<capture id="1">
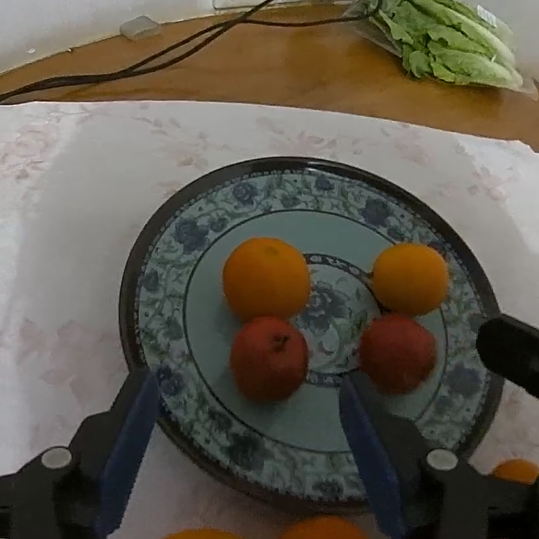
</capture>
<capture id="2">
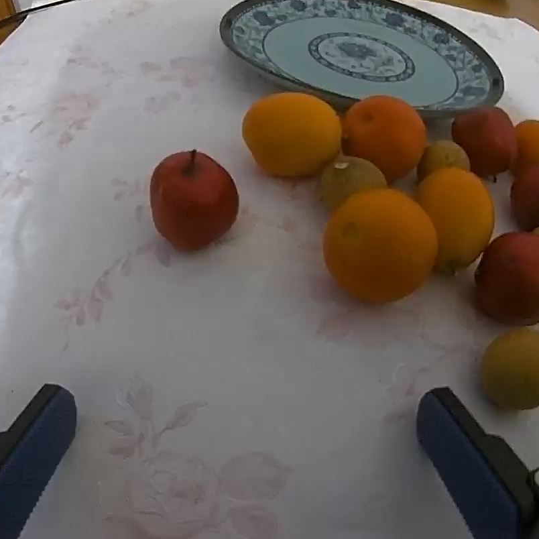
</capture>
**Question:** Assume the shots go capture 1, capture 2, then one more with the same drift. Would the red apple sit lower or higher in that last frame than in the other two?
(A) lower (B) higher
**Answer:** (B)

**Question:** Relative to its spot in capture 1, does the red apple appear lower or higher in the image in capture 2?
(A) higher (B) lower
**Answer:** (A)

